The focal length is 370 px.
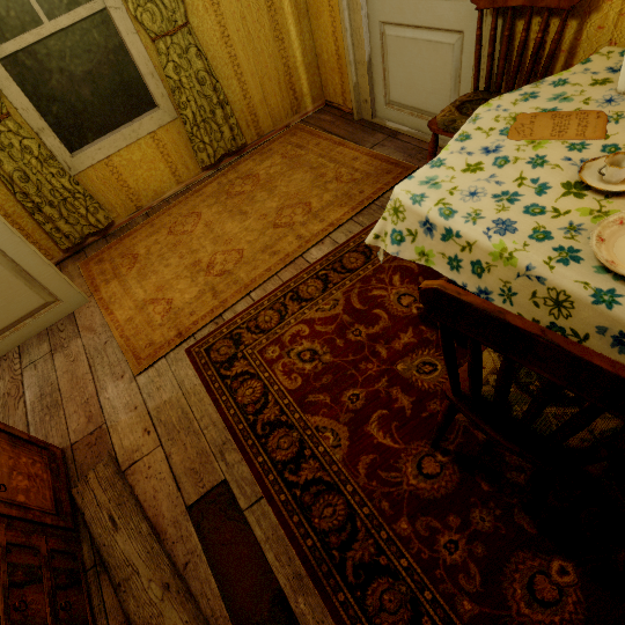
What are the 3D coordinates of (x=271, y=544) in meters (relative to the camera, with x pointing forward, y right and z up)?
(1.59, -0.18, -1.04)

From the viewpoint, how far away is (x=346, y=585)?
143 centimetres

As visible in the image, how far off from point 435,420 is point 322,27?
3.59 m

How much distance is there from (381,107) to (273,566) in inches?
145

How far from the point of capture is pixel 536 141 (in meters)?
1.50

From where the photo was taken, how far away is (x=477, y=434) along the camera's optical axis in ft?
5.53

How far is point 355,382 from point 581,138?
4.52 ft

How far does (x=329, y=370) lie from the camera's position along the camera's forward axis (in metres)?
2.06

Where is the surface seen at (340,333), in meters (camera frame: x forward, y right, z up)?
(2.20, 0.16, -0.14)

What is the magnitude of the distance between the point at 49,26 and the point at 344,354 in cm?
309

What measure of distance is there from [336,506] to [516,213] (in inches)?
53.9

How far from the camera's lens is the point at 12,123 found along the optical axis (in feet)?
8.83

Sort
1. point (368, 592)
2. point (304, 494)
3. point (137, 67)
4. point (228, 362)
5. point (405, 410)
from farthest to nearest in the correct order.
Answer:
point (137, 67)
point (228, 362)
point (405, 410)
point (304, 494)
point (368, 592)

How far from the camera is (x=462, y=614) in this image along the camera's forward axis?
1309 millimetres

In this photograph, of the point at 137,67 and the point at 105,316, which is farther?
the point at 137,67

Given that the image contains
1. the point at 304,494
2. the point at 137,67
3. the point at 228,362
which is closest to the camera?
the point at 304,494

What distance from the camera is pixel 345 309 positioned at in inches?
91.0

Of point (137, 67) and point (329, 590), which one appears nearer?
point (329, 590)

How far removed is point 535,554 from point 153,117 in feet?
12.8

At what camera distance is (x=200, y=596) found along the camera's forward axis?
1.52 metres

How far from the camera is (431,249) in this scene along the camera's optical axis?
4.92 ft

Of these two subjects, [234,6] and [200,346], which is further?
[234,6]

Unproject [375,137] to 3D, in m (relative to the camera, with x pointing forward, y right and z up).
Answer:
(3.51, 0.57, 1.59)
